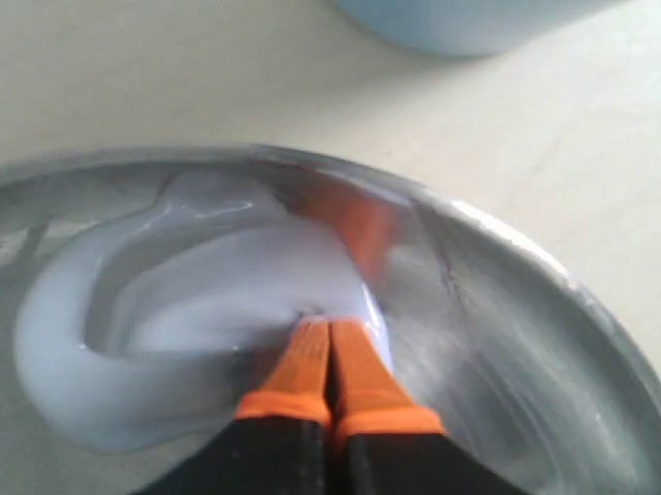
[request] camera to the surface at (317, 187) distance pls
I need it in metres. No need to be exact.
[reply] The depth is 0.11 m.
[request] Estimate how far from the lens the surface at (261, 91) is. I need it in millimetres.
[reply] Somewhere near 114 mm.
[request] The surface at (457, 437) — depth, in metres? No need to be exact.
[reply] The surface at (457, 437) sits about 0.13 m away.
